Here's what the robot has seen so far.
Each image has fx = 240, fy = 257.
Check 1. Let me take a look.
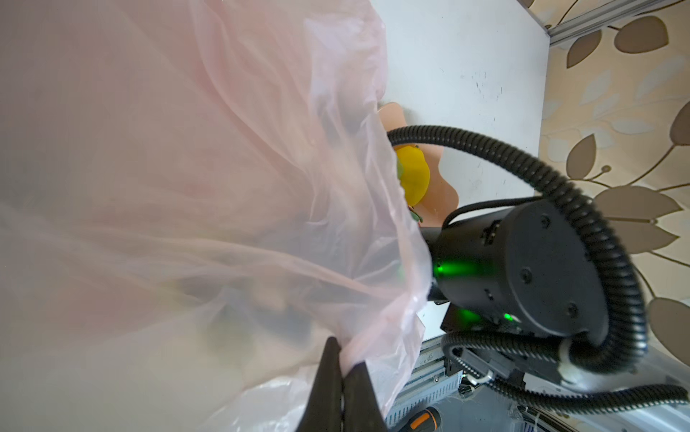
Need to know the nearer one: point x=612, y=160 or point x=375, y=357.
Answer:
point x=375, y=357
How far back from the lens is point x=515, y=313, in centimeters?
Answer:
11.7 centimeters
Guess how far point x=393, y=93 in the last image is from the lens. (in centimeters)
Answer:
39.0 centimeters
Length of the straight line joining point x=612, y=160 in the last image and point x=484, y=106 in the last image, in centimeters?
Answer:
39.2 centimeters
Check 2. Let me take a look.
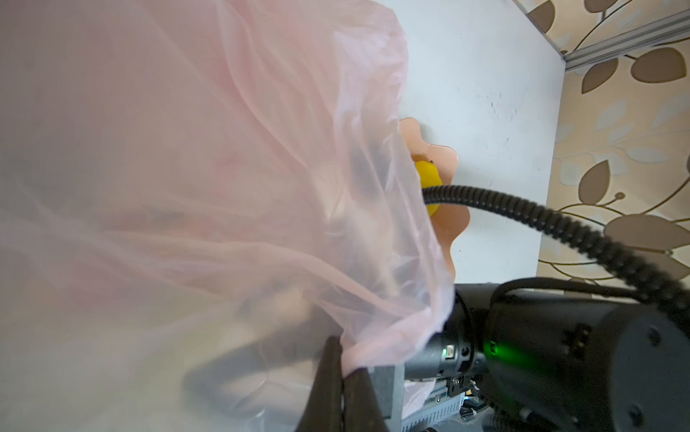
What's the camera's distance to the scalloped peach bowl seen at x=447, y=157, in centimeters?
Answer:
36.6 centimeters
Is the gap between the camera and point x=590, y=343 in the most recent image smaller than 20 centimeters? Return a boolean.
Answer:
true
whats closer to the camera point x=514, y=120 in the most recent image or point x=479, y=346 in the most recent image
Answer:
point x=479, y=346 in the most recent image
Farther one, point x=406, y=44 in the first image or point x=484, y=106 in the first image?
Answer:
point x=484, y=106 in the first image
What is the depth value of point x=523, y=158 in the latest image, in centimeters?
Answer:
59.4 centimeters
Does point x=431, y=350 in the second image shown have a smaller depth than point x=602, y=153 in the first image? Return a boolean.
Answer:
true
